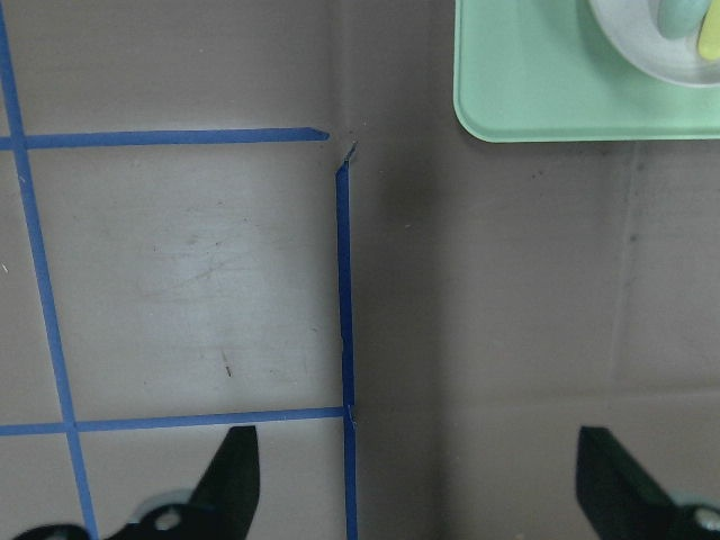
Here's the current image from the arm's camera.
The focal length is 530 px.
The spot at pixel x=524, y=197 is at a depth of 43.2 cm.
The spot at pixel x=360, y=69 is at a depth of 39.6 cm.
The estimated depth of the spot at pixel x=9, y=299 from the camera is 42.1 cm.
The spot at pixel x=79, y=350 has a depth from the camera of 43.6 cm.
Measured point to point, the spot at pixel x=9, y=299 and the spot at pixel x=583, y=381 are 49.4 cm apart.
